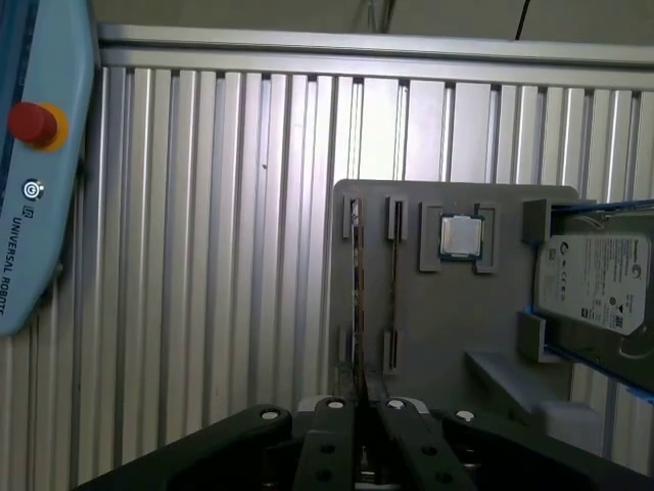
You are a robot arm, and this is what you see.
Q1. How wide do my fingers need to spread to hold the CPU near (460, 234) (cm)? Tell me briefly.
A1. The CPU near (460, 234) is roughly 3.3 cm across.

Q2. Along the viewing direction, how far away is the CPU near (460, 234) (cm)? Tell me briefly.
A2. The distance from the camera to the CPU near (460, 234) is 32.7 cm.

